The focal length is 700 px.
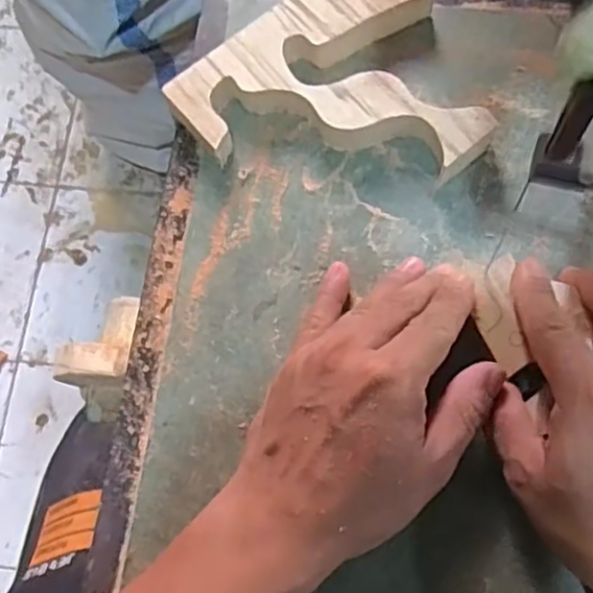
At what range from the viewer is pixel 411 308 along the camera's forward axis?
337mm

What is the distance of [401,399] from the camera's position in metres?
0.292

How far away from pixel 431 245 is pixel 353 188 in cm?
5.5

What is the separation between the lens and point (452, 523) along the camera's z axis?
33.9 cm

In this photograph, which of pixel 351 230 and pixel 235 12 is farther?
pixel 235 12

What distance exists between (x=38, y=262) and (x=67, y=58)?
1.244ft

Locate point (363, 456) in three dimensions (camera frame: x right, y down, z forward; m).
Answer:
(0.028, 0.067, 0.292)

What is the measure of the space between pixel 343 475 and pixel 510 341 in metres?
0.114

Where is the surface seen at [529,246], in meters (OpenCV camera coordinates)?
(0.128, -0.028, 0.381)

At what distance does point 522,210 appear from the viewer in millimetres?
390

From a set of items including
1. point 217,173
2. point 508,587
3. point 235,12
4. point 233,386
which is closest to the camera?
point 508,587

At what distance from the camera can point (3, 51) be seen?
125.4 cm

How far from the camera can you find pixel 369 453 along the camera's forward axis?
0.292 m

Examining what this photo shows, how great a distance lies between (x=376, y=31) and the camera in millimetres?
423

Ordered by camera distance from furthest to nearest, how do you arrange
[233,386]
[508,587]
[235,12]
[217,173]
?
[235,12] > [217,173] > [233,386] > [508,587]

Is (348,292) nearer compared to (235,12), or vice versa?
(348,292)

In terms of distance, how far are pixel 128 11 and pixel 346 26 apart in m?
0.422

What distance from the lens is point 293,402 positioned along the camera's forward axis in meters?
0.310

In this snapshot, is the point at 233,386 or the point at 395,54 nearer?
the point at 233,386

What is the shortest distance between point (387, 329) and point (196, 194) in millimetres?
151

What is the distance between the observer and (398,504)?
0.302m

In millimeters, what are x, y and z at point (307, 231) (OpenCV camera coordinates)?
(6, -36, 396)

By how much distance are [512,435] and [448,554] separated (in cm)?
6.9
